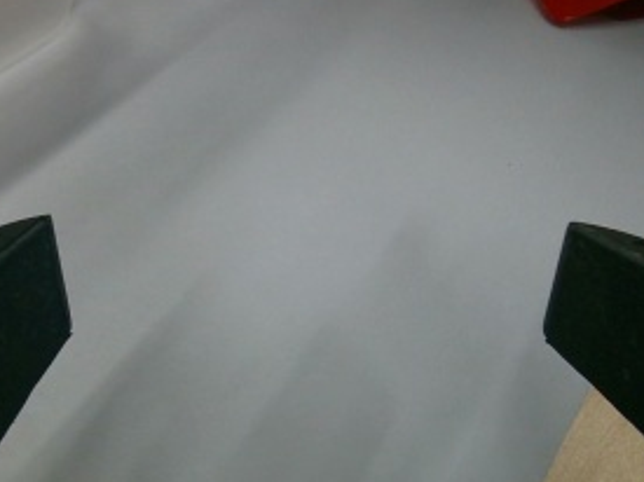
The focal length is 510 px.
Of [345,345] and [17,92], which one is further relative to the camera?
[17,92]

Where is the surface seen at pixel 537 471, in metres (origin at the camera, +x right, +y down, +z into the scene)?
(0.050, 0.054, 0.124)

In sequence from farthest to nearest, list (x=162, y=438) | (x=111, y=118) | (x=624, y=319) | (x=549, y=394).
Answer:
(x=111, y=118) → (x=549, y=394) → (x=162, y=438) → (x=624, y=319)

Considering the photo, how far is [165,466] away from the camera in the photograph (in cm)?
11.0

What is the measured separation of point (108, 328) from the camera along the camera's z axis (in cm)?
12.3

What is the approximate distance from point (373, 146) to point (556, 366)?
3.21 inches

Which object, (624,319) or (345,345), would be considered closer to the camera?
(624,319)

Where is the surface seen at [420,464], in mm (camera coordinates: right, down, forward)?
(23, 52, 120)

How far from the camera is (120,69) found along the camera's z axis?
164mm

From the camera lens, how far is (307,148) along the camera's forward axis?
160mm

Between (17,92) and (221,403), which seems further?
(17,92)

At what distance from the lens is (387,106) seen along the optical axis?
0.174m

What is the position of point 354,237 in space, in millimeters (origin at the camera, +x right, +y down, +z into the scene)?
(9, -1, 147)

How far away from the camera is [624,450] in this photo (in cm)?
12.9

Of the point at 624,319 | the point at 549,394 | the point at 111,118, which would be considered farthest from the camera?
the point at 111,118

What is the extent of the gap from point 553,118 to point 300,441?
139mm

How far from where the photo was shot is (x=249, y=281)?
135mm

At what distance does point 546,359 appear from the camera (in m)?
0.138

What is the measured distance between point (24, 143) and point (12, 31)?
3.6cm

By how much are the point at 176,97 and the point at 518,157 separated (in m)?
0.113

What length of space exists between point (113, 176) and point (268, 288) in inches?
2.25

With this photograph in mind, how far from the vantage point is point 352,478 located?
0.116m

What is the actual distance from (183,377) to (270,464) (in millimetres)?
29
